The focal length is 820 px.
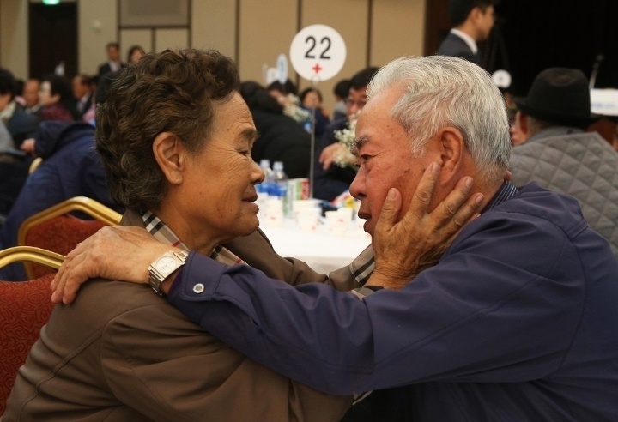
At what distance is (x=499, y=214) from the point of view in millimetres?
1447

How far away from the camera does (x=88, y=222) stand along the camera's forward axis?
279cm

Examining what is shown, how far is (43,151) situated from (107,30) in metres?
12.7

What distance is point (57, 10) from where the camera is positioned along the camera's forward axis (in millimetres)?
16391

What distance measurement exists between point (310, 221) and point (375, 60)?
10.6 metres

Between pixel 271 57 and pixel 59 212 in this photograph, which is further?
pixel 271 57

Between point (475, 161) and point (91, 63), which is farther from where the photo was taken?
point (91, 63)

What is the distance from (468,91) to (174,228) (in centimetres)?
63

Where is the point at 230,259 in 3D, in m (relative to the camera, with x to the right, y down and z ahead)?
(-0.17, 0.11, 1.80)

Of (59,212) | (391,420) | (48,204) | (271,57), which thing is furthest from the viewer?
(271,57)

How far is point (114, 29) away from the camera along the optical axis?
619 inches

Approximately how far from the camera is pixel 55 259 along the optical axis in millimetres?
1938

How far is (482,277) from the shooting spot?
1337mm

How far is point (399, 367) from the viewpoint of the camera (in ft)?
4.29

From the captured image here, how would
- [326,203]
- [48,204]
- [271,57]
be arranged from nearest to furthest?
[48,204] → [326,203] → [271,57]

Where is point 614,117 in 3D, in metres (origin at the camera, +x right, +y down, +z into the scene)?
(2.55, -0.78, 6.85)

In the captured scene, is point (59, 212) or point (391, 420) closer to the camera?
point (391, 420)

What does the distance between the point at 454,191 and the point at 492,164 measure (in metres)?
0.10

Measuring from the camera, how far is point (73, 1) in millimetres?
16141

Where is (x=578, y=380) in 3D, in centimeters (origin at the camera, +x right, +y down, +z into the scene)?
(47, 29, 142)

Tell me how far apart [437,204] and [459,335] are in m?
0.32

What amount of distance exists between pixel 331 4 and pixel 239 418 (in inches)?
533

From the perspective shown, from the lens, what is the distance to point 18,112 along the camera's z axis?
8562 millimetres
